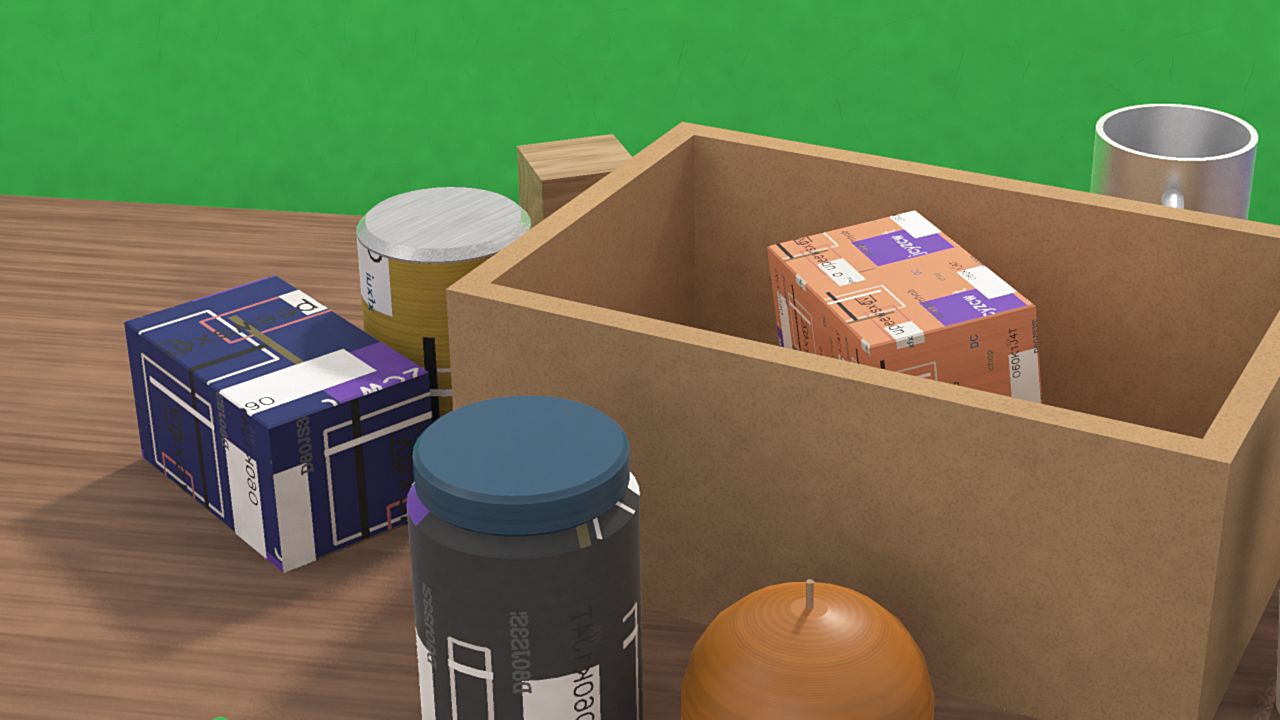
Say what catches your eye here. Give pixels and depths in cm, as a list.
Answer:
- jar (526,564): 67.4 cm

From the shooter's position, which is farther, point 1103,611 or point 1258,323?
point 1258,323

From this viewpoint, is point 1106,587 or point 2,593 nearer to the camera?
point 1106,587

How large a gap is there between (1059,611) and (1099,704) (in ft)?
0.125

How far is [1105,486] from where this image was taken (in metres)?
0.717

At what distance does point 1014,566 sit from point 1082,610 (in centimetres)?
2.8

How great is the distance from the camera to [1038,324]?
0.917 m

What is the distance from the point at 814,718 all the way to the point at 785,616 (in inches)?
1.46

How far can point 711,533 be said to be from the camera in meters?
0.806

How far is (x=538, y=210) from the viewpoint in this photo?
107.4 centimetres

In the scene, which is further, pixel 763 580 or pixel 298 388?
pixel 298 388

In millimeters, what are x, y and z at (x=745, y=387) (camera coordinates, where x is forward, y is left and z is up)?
(770, -38, -10)

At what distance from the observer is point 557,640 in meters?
0.689

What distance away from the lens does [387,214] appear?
909 millimetres

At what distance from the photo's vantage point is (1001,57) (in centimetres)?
132.5

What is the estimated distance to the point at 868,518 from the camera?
76.8cm

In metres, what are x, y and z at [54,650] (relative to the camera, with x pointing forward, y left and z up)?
(0.816, 0.223, -0.111)

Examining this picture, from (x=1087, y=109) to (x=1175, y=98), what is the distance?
5.3cm
